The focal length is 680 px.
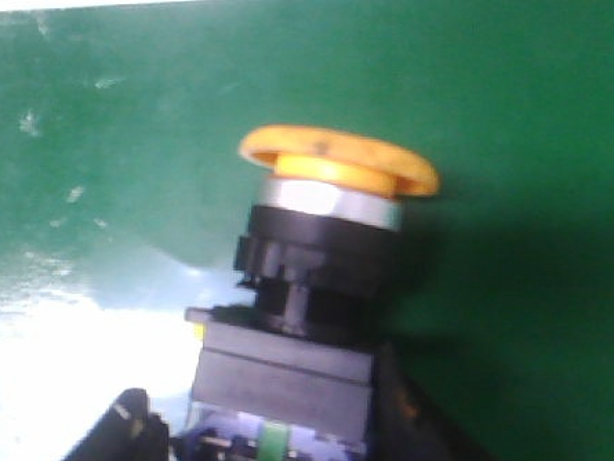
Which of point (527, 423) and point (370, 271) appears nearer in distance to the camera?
point (370, 271)

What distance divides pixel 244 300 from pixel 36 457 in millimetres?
58

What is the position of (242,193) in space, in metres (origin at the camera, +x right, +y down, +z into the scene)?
(-0.014, -0.008, 0.151)

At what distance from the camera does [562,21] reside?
0.15 m

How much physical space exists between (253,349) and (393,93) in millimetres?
74

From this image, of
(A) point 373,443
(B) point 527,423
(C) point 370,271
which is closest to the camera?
(A) point 373,443

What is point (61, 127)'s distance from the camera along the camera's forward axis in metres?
0.15

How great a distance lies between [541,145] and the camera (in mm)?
149

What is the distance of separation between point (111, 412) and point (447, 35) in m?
0.11

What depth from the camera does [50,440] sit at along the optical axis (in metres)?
0.15

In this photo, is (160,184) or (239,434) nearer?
(239,434)

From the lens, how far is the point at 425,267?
0.15 meters

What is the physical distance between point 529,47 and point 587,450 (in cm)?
8.5

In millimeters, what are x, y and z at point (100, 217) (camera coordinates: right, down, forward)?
(-47, -3, 152)

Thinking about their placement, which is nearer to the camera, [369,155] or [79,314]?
[369,155]

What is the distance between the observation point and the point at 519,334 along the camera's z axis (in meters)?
0.14

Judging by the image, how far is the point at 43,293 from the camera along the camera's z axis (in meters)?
0.15

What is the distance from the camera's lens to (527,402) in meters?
0.14

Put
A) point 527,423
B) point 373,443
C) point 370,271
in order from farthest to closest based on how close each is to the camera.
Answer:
1. point 527,423
2. point 370,271
3. point 373,443

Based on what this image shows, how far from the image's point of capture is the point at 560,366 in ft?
0.47

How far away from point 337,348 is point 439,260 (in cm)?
5.0

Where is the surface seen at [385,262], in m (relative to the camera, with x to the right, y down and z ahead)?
(0.013, 0.005, 0.114)
